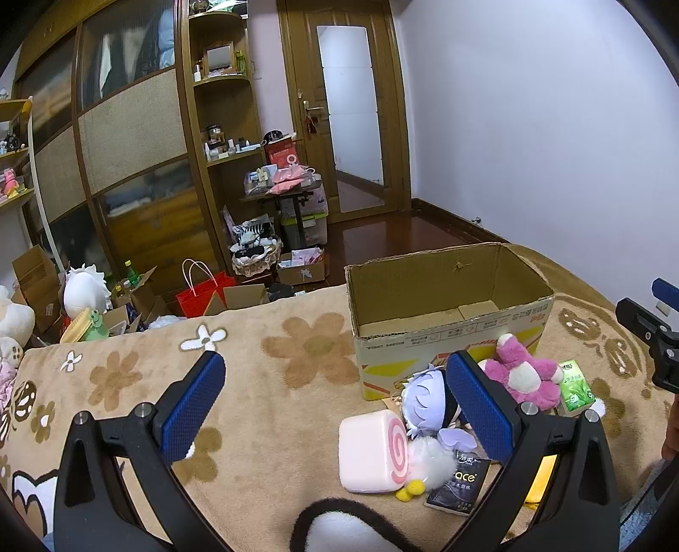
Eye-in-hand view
<question>How far from the pink plush bear at [524, 376] is the blanket at [276, 382], in inches? No need to be exact. Digits only.</question>
<answer>12</answer>
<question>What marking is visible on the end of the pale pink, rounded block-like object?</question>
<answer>It has a darker pink spiral on its end.</answer>
<question>I want to know how far the lilac-haired doll at [425, 404] is from the camera. I need it in inches. No need to be exact. Digits only.</question>
<answer>9</answer>
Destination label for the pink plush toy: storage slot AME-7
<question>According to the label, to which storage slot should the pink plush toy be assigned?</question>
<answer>The pink plush toy should be assigned to storage slot AME-7.</answer>
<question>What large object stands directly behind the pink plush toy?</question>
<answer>An open cardboard box</answer>
<question>Depth estimate for the pink swirl cushion at [371, 452], please. I need it in inches. No need to be exact. Digits only.</question>
<answer>7</answer>
<question>The pink plush bear at [524, 376] nearer to the lens than the red bag at [204, 293]? (Y/N)</question>
<answer>Y</answer>
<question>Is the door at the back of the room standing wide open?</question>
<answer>No, the door at the back of the room is closed.</answer>
